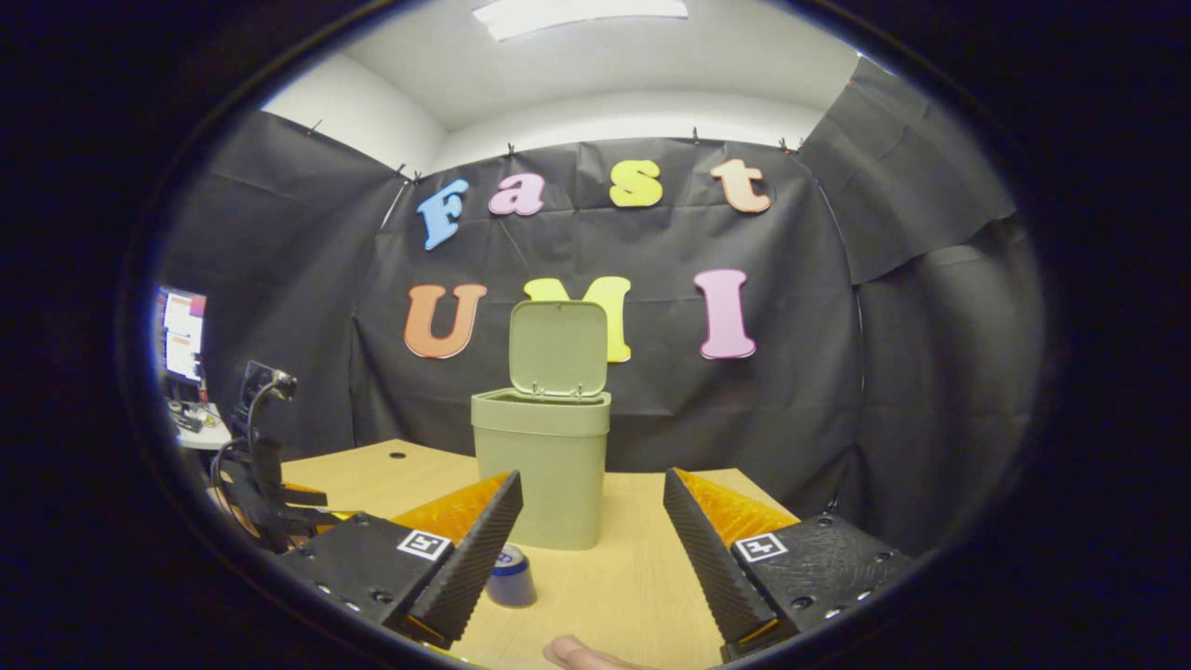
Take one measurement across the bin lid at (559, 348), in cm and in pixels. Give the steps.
True size ≈ 19.2 cm
Endpoints: (510, 348), (607, 348)
Size in pixels = 607 - 510 = 97 px
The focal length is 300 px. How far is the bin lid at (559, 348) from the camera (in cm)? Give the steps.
Distance = focal length × true size / size in pixels = 300 × 19.2 / 97 = 59.4 cm
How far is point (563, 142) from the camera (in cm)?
107.9
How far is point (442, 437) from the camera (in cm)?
86.6
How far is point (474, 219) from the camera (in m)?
1.012
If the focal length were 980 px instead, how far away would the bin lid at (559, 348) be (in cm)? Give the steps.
Distance = focal length × true size / size in pixels = 980 × 19.2 / 97 = 194.0 cm
